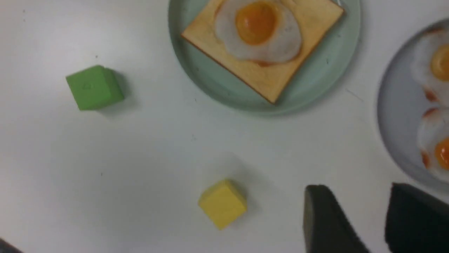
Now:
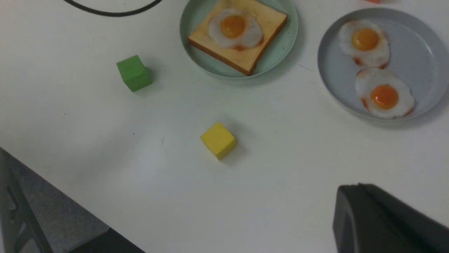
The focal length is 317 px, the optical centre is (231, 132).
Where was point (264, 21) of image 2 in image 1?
[307, 17]
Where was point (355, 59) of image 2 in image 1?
[427, 91]
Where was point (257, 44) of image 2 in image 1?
[291, 58]
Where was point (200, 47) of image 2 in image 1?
[200, 50]
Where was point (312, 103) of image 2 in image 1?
[356, 152]
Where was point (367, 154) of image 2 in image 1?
hidden
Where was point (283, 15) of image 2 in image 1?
[339, 9]
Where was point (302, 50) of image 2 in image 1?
[354, 65]
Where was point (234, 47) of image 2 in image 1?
[255, 60]
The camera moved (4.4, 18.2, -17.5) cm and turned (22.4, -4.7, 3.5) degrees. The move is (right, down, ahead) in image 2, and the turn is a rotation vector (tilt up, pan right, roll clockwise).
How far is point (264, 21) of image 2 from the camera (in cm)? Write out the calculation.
Same point in image 1: (307, 17)
Lens distortion: small
Corrected for the turn = (307, 17) rotated by (-22.4, 4.7, -3.5) degrees = (326, 140)
Parallax in y = 140 − 21 = 119 px
Pixels from centre = 140 − 132 = 8 px
Depth = (focal length × move down − pixels from centre × move ahead) ÷ parallax = (317 × 18.2 − 8 × (-17.5)) ÷ 119 = (5769.4 − (-140)) ÷ 119 = 5909.4 ÷ 119 = 49.7 cm
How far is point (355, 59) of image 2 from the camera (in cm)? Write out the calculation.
Same point in image 1: (427, 91)
Lens distortion: small
Corrected for the turn = (427, 91) rotated by (-22.4, 4.7, -3.5) degrees = (470, 204)
Parallax in y = 204 − 59 = 145 px
Pixels from centre = 204 − 132 = 72 px
Depth = (focal length × move down − pixels from centre × move ahead) ÷ parallax = (317 × 18.2 − 72 × (-17.5)) ÷ 145 = (5769.4 − (-1260)) ÷ 145 = 7029.4 ÷ 145 = 48.5 cm
